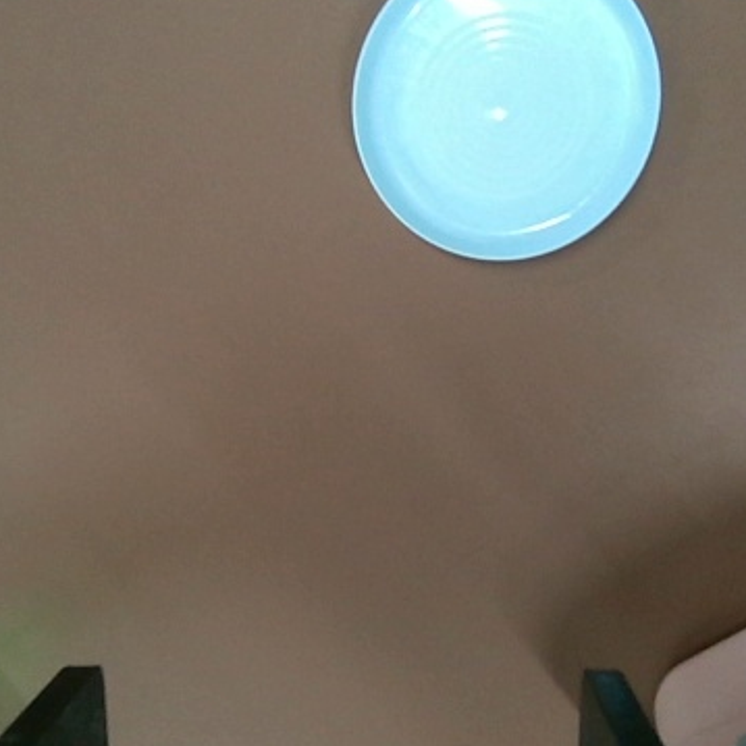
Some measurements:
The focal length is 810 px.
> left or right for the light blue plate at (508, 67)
It's right for the light blue plate at (508, 67).
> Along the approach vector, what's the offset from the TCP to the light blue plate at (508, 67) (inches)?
13.9 inches or so.
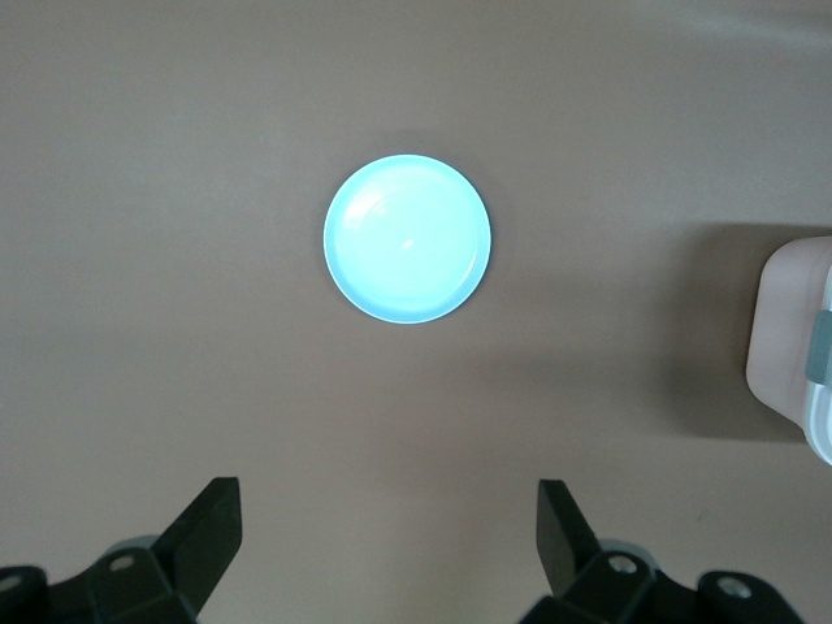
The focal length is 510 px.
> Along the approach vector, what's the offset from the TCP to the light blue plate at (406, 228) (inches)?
16.5 inches or so.
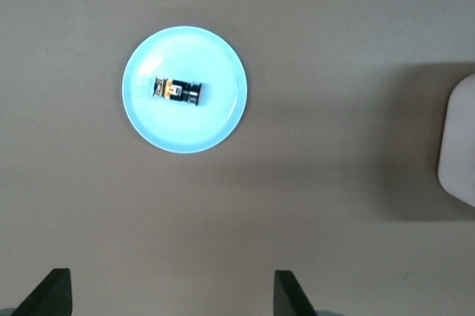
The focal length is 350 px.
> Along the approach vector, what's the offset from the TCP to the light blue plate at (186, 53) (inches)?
14.4 inches or so.
